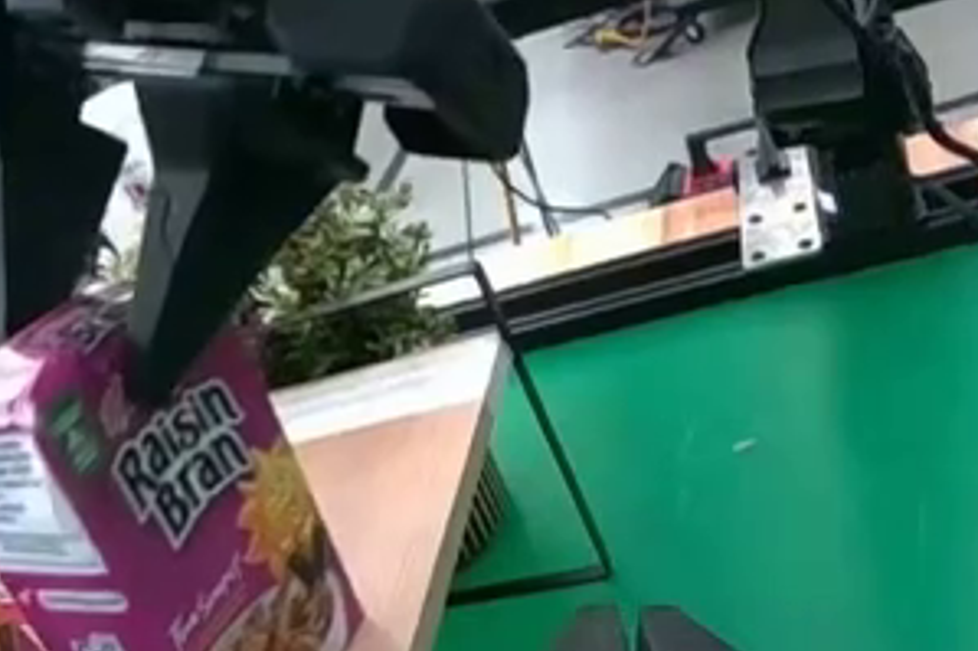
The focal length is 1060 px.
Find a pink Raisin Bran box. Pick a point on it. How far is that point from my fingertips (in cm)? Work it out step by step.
Where the fingertips would meet: at (630, 650), depth ≈ 11.0 cm
Pink Raisin Bran box: at (142, 515), depth ≈ 25.0 cm
Ahead = object depth - fingertip depth = 25.0 - 11.0 = 14.0 cm
Right of the fingertips ≈ -10.2 cm
Down from the fingertips ≈ -0.7 cm
Straight-line distance = sqrt(ahead^2 + right^2 + down^2) = sqrt(14.0^2 + (-10.2)^2 + (-0.7)^2) = 17.3 cm
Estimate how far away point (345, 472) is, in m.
0.405
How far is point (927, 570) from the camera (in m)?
0.458
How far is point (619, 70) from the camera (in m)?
3.458
